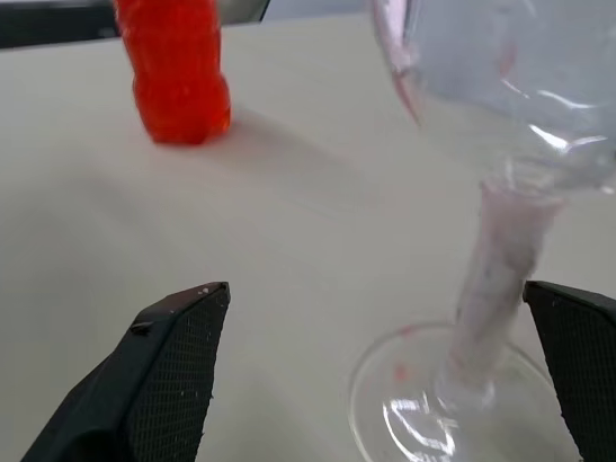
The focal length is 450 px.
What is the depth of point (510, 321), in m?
0.103
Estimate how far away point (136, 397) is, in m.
0.060
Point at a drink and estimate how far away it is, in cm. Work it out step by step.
Location: (181, 67)
Endpoints: (132, 66), (220, 54)
Size in the image = √((220 - 132)² + (66 - 54)²) = 89 px
Physical size ≈ 5.4 cm
Depth = focal length · physical size / size in the image = 450 · 5.4 / 89 = 27.3 cm
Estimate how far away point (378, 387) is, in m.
0.149
